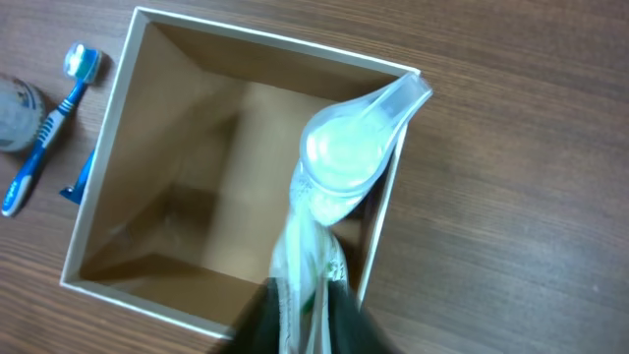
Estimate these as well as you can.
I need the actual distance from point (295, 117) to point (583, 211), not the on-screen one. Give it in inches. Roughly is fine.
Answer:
approx. 10 inches
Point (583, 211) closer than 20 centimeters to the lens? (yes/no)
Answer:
no
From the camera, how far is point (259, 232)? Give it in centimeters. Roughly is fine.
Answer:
approx. 29 centimeters
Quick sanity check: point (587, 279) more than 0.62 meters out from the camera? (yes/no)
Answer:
no
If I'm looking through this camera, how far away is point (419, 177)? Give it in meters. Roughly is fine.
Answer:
approx. 0.28 meters
